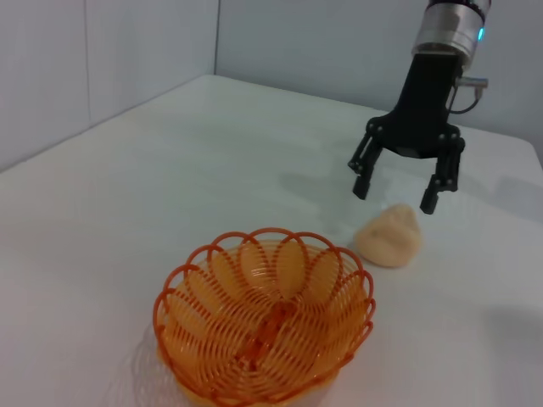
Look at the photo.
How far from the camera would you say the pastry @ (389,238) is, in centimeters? about 47.6 cm
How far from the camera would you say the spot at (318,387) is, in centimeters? about 34.5 cm
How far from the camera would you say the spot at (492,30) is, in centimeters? about 84.6 cm
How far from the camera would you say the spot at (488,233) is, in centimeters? about 57.6 cm
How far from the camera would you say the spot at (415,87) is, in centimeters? about 46.7 cm
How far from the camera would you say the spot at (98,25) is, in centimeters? about 62.8 cm
